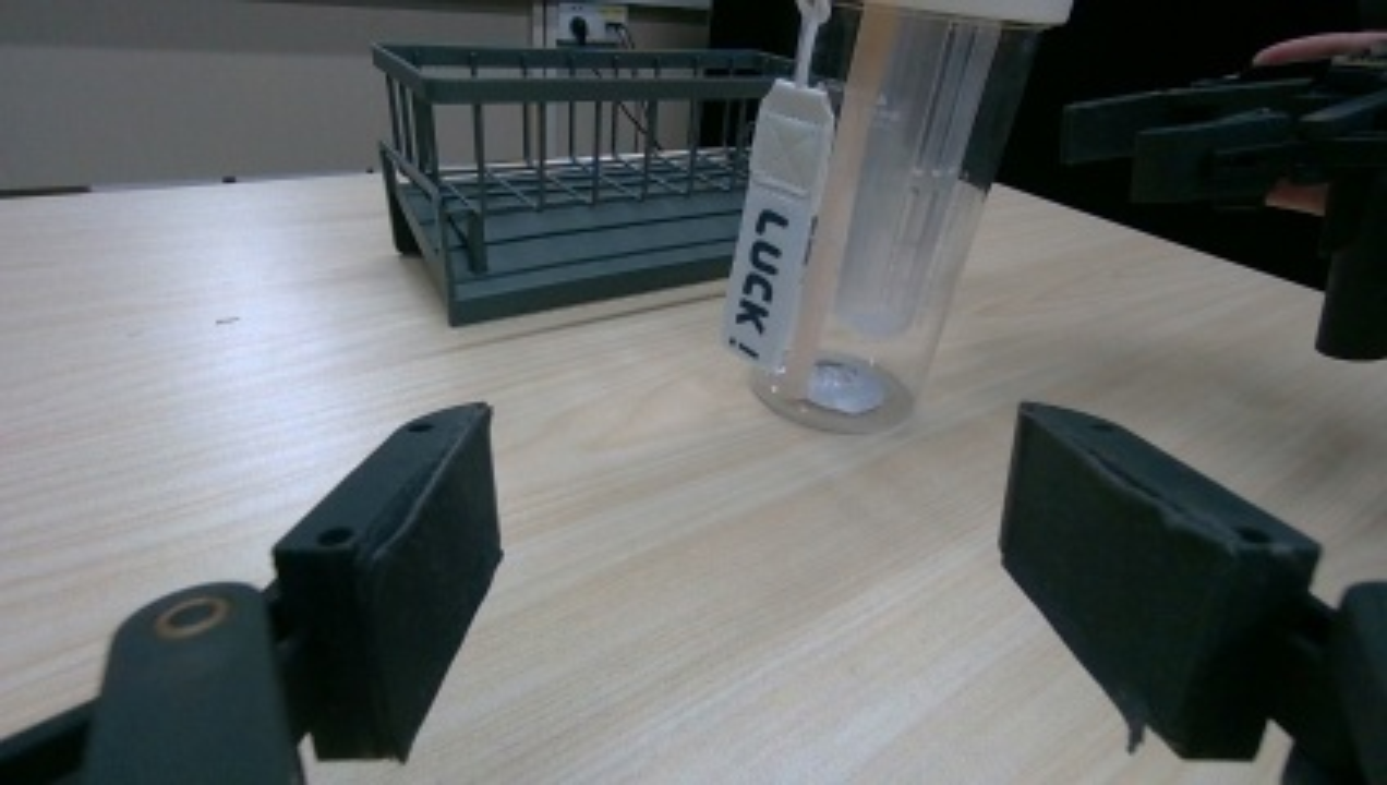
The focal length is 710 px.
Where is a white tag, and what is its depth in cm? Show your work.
Location: (793, 145)
Edges: (755, 359), (802, 89)
Size in the image = √((802 - 755)² + (359 - 89)²) = 274 px
True size ≈ 9.5 cm
Distance = focal length · true size / size in the image = 710 · 9.5 / 274 = 24.6 cm
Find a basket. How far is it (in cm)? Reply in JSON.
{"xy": [574, 204], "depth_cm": 39.6}
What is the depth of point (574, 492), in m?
0.235
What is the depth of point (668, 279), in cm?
37.6
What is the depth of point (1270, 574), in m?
0.062
